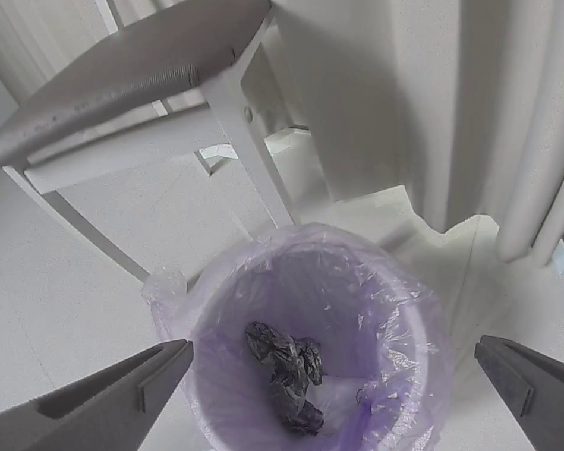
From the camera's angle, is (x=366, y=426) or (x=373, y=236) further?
(x=373, y=236)

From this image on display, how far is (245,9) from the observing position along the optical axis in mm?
267

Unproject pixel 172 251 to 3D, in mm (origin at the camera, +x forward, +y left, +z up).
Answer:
(735, 264, -63)

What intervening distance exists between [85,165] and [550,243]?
2.040 ft

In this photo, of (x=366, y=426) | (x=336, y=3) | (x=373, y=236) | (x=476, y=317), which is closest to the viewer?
(x=366, y=426)

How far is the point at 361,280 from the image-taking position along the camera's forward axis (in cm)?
29.7

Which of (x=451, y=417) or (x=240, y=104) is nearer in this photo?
(x=240, y=104)

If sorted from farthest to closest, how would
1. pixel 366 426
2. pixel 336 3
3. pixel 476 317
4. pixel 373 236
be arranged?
1. pixel 373 236
2. pixel 476 317
3. pixel 336 3
4. pixel 366 426

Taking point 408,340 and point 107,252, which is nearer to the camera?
point 408,340

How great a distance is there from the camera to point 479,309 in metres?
0.432

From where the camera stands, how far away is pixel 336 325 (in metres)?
0.352

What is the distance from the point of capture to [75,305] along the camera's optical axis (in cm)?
74.6

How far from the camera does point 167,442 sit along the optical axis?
476 millimetres

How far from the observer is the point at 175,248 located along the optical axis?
738 mm

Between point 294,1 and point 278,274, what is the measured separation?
0.324m

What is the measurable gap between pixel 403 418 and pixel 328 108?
0.409 meters

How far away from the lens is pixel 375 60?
37.9 cm

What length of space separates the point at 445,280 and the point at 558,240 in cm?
19.8

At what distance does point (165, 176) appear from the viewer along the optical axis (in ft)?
3.067

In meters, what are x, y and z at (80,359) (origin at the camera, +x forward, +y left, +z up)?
(0.639, 0.471, -0.313)

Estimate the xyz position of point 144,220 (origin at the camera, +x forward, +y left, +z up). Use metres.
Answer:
(0.841, 0.385, 0.010)

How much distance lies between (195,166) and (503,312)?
84.8cm

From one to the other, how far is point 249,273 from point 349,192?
332 mm
